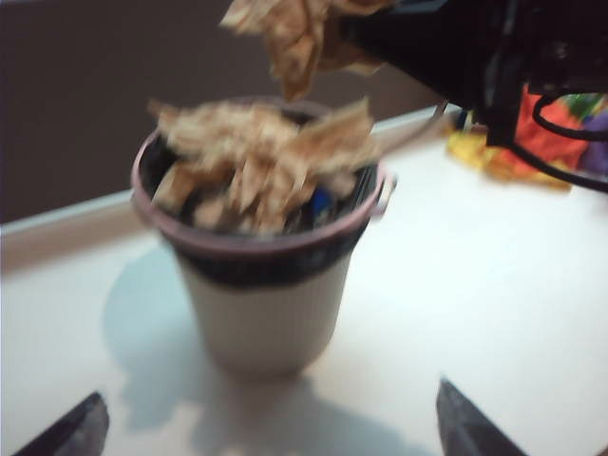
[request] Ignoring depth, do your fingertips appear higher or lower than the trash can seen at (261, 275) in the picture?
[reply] In the picture, the fingertips appear lower than the trash can seen at (261, 275).
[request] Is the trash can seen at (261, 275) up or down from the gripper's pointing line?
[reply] It's down.
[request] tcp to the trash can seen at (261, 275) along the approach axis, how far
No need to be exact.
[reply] 24 centimeters ahead.
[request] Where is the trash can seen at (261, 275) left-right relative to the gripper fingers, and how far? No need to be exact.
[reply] Best guess: 4 centimeters left.
